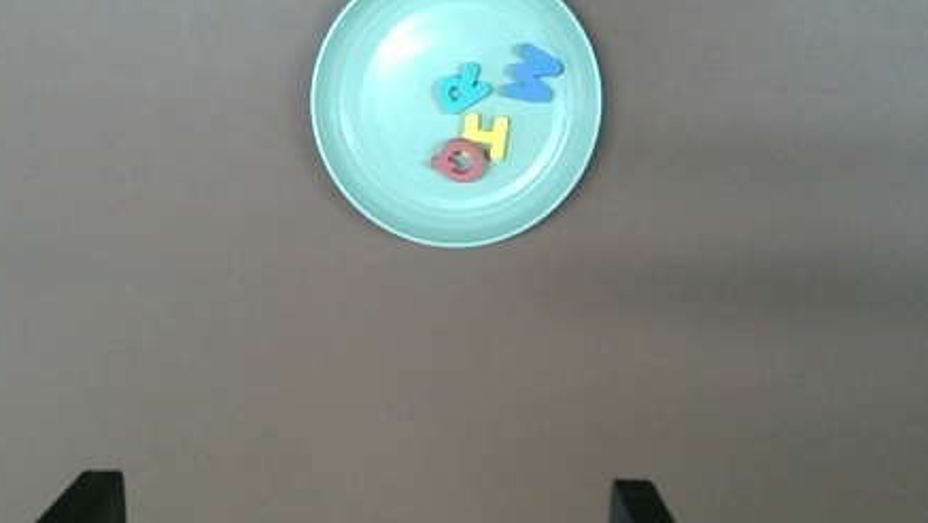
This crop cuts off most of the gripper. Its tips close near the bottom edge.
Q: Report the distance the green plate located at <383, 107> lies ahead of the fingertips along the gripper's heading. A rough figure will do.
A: 43 cm
